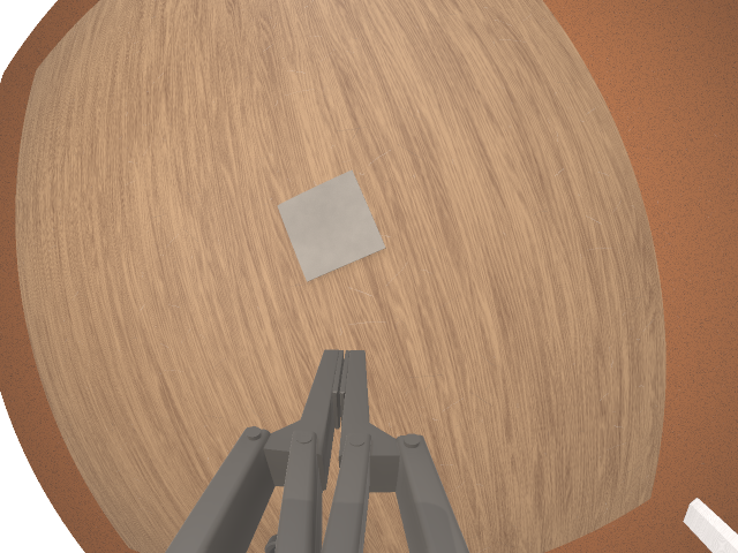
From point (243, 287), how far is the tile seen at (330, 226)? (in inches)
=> 4.6
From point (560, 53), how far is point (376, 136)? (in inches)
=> 10.5
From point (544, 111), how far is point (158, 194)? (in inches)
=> 18.6
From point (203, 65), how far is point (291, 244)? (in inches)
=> 11.6
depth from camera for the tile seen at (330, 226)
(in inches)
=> 11.8
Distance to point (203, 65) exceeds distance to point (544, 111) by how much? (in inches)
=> 1.7
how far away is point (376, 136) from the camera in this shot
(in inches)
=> 11.6
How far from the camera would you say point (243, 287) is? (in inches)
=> 12.5
